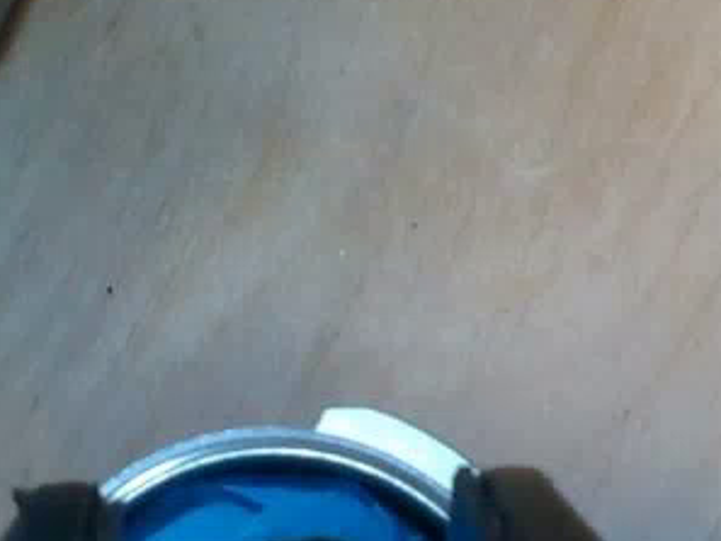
What is the direct line distance between the wooden table located at x=540, y=90 and the spot at x=484, y=537? Answer: 5.6 inches
What is the direct line distance between the spot at x=438, y=350 and the metal holder located at x=260, y=447? Answer: 2.6 inches
What is the direct line distance between the spot at x=108, y=209 and the spot at x=377, y=229? Answer: 1.7 inches
